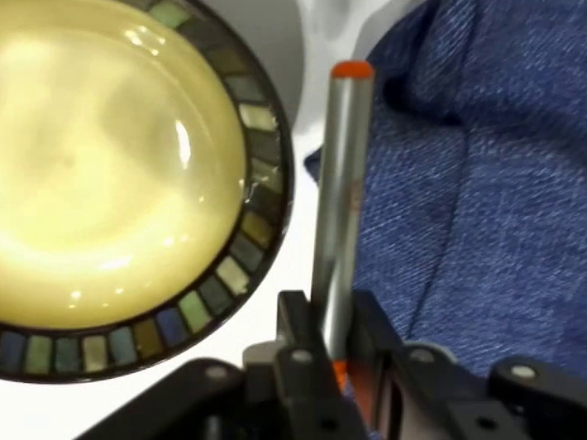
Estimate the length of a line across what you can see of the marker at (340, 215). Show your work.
Actual size ≈ 1.0 cm
Opposite edges: (319, 213), (359, 217)
Size in the image = √((359 − 319)² + (217 − 213)²) = 40 px
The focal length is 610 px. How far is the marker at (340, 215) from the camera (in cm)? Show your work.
Distance from the camera = focal length × actual size ÷ size in the image = 610 × 1.0 ÷ 40 = 15.2 cm
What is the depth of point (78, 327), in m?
0.31
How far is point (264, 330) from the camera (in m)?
0.40
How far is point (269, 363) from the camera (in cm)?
13.4
